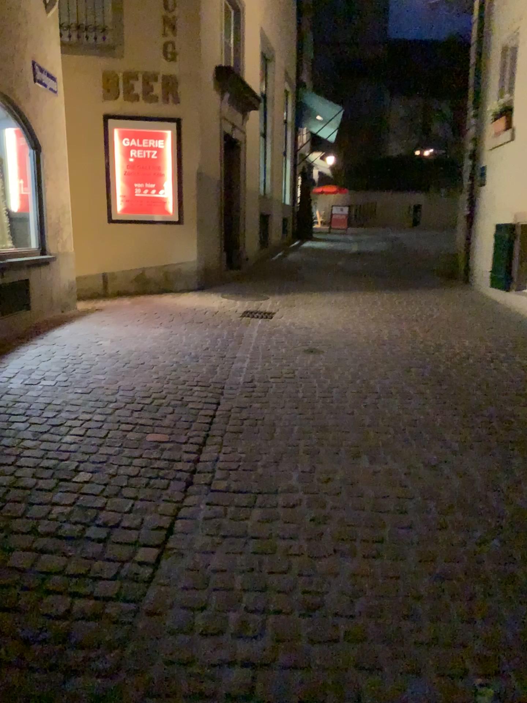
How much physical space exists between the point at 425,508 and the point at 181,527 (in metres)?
1.04

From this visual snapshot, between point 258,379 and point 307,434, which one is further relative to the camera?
point 258,379

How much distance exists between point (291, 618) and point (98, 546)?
0.80 m

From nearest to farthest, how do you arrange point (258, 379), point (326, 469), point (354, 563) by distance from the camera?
point (354, 563) → point (326, 469) → point (258, 379)

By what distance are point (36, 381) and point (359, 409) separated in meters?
2.18

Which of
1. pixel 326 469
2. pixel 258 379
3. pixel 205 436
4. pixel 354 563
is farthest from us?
pixel 258 379

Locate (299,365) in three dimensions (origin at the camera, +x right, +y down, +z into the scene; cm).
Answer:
(30, 17, 470)

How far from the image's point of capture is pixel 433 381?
4242 millimetres

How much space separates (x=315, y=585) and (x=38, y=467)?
1.48 m

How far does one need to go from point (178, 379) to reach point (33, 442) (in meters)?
1.33

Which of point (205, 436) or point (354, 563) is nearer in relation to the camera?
point (354, 563)

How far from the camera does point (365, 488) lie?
2684 millimetres

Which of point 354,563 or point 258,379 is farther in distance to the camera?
point 258,379

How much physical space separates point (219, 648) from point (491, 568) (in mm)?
1024

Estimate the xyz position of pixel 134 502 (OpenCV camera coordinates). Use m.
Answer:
(-0.56, 0.69, 2.53)

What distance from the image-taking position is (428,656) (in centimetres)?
169

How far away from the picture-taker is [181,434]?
10.8 ft

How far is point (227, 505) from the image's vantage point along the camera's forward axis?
2.55 metres

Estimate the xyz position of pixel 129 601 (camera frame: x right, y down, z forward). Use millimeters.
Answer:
(-443, 855, 1929)

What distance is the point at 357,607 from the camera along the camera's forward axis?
1902mm

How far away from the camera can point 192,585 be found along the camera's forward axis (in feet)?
6.64

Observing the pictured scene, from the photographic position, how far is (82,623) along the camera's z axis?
71.4 inches

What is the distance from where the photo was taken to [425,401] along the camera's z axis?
3.85 metres
